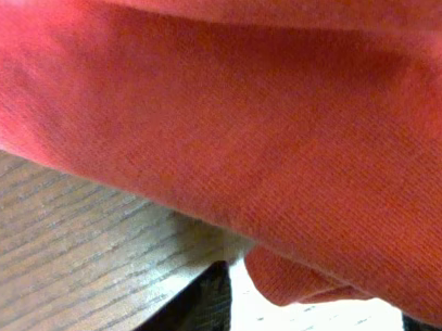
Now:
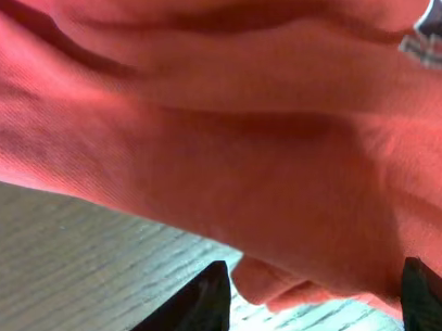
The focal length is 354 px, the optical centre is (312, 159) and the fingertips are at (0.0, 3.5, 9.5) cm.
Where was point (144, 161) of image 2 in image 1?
[118, 101]
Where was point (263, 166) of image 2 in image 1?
[301, 117]
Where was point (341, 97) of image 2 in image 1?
[434, 6]
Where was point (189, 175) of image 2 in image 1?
[188, 128]
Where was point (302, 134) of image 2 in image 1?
[362, 73]
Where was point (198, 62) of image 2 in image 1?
out of view
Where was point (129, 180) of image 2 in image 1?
[91, 130]
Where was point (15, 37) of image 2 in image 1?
out of view
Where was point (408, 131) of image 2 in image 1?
out of view
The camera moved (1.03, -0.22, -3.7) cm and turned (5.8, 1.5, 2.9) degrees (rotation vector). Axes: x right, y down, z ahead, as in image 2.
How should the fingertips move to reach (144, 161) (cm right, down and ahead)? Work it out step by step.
In image 1: (118, 101)
Lens distortion: small
Without the rotation = (118, 101) rotated by (-5.8, -1.5, -2.9) degrees = (106, 147)
Disparity in x = 106 − 144 = -38 px
Pixels from centre = 106 − 312 = -206 px
Depth = (focal length × move right − pixels from centre × move ahead) / disparity = (354 × 1.03 − (-206) × (-3.7)) / (-38) = (364.62 − 762.2) / (-38) = -397.58 / (-38) = 10.5 cm
Right of the camera = (x − centre x) × depth / focal length = (144 − 312) × 10.5 / 354 = -5.0 cm
Down from the camera = (y − centre y) × depth / focal length = (161 − 159) × 10.5 / 354 = 0.1 cm
Offset = (right, down, depth) − fingertips = (-5.0, 0.1, 10.5) − (0.0, 3.5, 9.5) = (-5.0, -3.4, 1.0) cm
Between the fingers? no
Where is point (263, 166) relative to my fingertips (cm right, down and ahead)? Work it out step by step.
In image 1: (301, 117)
Lens distortion: small
Without the rotation = (301, 117) rotated by (-5.8, -1.5, -2.9) degrees = (291, 154)
Disparity in x = 291 − 263 = 28 px
Pixels from centre = 291 − 312 = -21 px
Depth = (focal length × move right − pixels from centre × move ahead) / disparity = (354 × 1.03 − (-21) × (-3.7)) / 28 = (364.62 − 77.7) / 28 = 286.92 / 28 = 10.2 cm
Right of the camera = (x − centre x) × depth / focal length = (263 − 312) × 10.2 / 354 = -1.4 cm
Down from the camera = (y − centre y) × depth / focal length = (166 − 159) × 10.2 / 354 = 0.2 cm
Offset = (right, down, depth) − fingertips = (-1.4, 0.2, 10.2) − (0.0, 3.5, 9.5) = (-1.4, -3.3, 0.7) cm
Between the fingers? no
